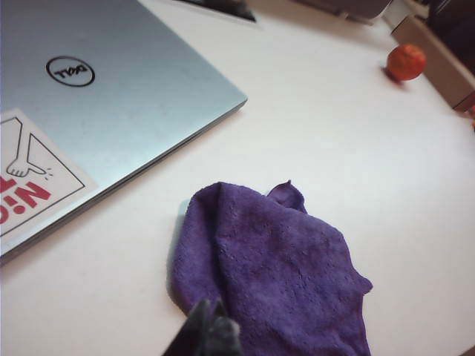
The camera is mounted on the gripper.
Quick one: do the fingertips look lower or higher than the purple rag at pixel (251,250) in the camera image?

Lower

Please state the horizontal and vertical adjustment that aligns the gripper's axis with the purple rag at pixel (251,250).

1.4 cm to the right, 11.0 cm down

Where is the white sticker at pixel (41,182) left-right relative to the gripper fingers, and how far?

13.5 cm to the left

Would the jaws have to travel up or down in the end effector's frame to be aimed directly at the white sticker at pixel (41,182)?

Down

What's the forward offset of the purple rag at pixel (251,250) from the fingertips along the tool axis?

15.4 cm

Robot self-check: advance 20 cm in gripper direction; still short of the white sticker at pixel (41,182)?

No

